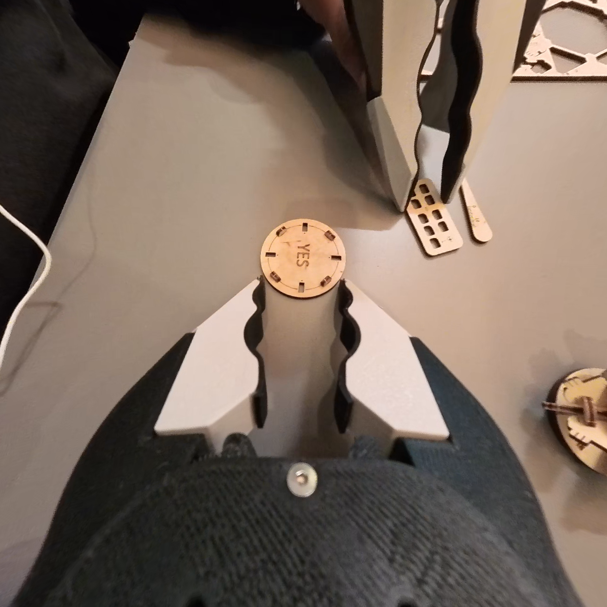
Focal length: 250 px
If I'm looking through this camera, how far away is the round wooden disc at pixel (303, 259)?
Around 16cm
Guess how far the plate at pixel (435, 229) is from the lens.
Around 16cm
Would you say pixel (154, 394) or pixel (224, 110) is farther from the camera?
Pixel (224, 110)
Taking 30cm as the threshold, is pixel (44, 24) beyond it from the camera? (Y/N)
N
Tell me the distance between the plate at pixel (435, 229) and the round wooden disc at pixel (303, 259).
Around 9cm
Report the depth value at pixel (394, 23).
Around 11cm
